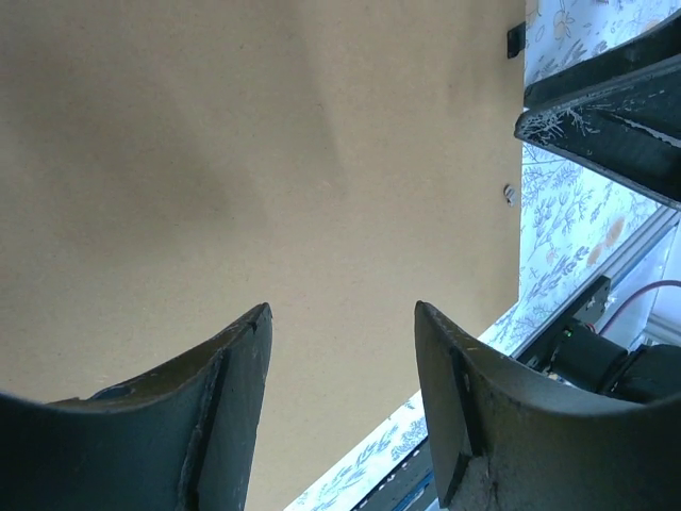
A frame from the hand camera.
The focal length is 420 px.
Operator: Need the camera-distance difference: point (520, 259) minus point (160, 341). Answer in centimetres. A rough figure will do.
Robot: It's 17 centimeters deeper.
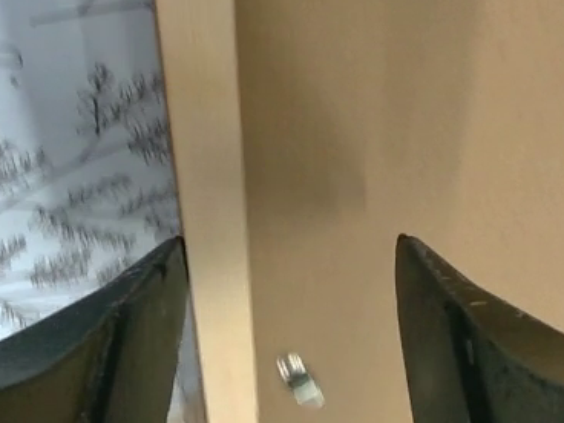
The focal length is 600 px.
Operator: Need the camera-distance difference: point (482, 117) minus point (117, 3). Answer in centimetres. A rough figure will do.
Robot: It's 3 centimeters deeper.
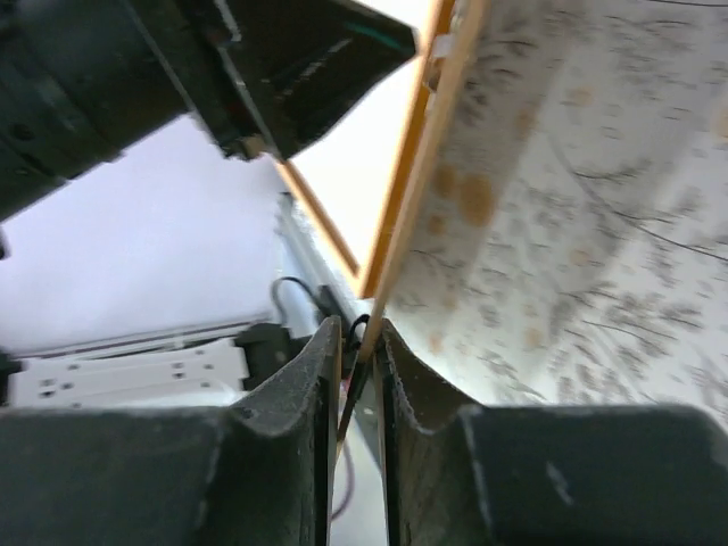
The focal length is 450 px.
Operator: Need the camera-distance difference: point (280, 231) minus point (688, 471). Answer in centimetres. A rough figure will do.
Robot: It's 75 centimeters deeper.
